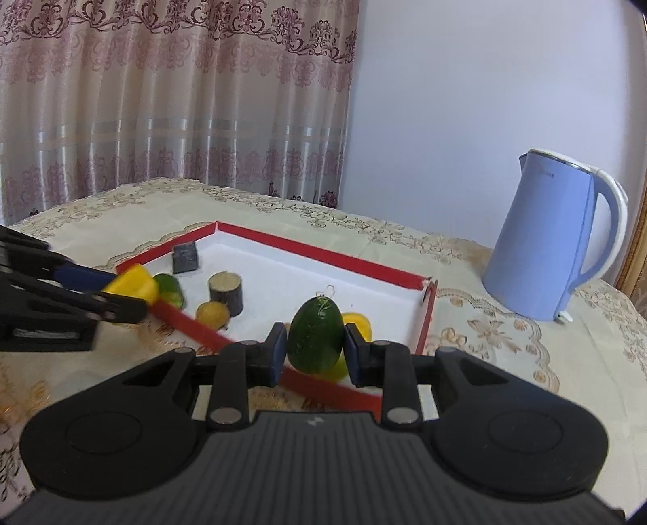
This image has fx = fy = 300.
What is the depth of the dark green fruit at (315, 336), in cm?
13.9
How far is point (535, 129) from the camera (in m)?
0.74
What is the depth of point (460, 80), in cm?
88.0
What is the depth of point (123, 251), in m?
0.39
